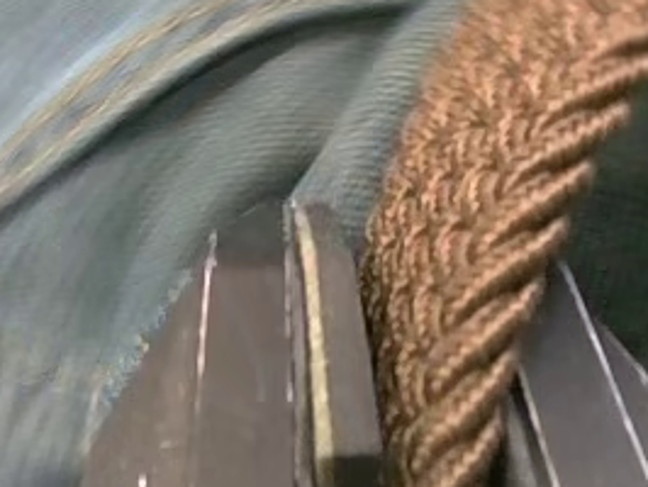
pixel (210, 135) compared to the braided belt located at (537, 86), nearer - the braided belt located at (537, 86)
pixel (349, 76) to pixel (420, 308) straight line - 4.9 cm
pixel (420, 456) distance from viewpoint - 6.3 cm
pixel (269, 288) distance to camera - 7.0 cm
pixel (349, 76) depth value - 11.1 cm
